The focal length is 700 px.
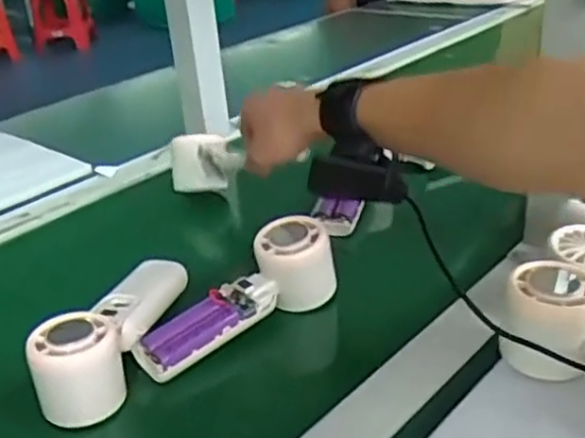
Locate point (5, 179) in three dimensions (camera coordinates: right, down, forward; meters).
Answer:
(-0.329, -0.045, 0.798)

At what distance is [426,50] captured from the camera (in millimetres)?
1170

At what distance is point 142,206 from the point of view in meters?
0.706

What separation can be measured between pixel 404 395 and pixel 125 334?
0.193 meters

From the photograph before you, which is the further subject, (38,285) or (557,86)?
(38,285)

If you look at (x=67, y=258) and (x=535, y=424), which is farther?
(x=67, y=258)

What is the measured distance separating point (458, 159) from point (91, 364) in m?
0.263

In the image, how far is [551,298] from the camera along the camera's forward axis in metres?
0.418

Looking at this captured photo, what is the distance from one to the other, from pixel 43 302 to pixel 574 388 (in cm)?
45.9

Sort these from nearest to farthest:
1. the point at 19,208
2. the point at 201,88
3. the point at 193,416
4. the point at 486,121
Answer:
the point at 486,121
the point at 193,416
the point at 19,208
the point at 201,88

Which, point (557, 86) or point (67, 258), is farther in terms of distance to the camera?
point (67, 258)

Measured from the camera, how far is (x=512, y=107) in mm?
390

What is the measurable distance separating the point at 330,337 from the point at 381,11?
1.039 metres

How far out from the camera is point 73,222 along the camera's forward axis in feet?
2.221

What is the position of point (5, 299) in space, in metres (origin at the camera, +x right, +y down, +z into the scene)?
(-0.260, 0.073, 0.630)

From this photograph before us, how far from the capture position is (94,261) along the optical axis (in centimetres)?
67.7

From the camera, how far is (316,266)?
0.524m

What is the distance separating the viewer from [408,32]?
1.429 meters

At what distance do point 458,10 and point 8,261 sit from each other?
1031 mm

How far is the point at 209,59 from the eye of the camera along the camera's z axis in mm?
813

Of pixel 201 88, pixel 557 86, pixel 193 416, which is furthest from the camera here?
pixel 201 88

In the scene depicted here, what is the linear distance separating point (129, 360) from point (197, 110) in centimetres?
41.5

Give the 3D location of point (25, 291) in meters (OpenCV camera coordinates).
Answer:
(-0.247, 0.067, 0.645)
